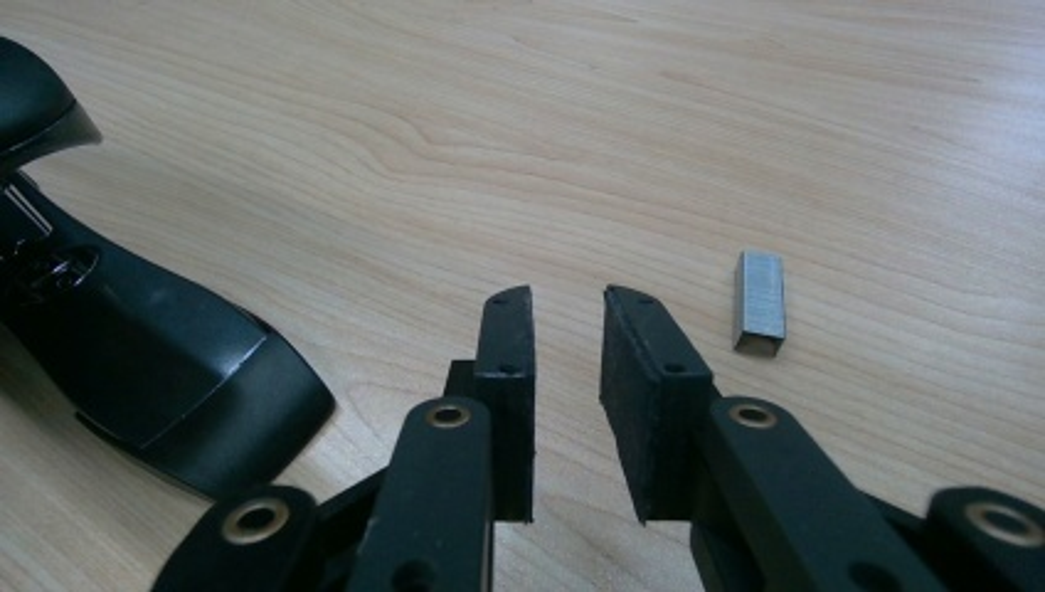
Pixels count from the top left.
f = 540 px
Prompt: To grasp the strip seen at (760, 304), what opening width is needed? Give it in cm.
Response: 1.4 cm.

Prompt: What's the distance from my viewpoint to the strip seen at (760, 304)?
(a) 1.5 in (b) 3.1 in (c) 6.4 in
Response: (c) 6.4 in

